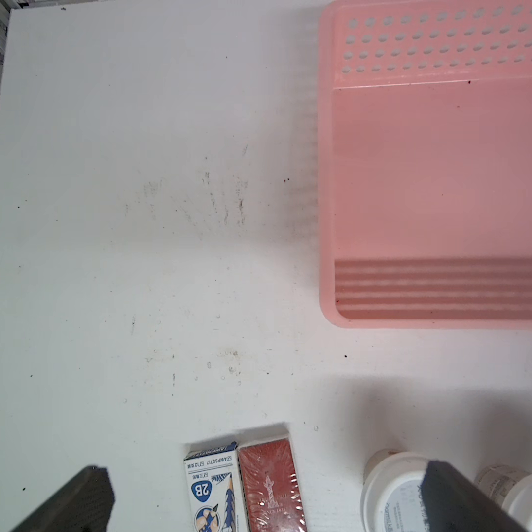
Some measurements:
Along the gripper's axis, how far is the basket located at column 517, row 205 ahead of the jaws? Measure in meters.
=> about 0.249 meters
Before approaching the basket located at column 517, row 205, how far must I move horizontally and vertically to be lined up? Measure in meters.
=> right by 0.235 meters, then up by 0.015 meters
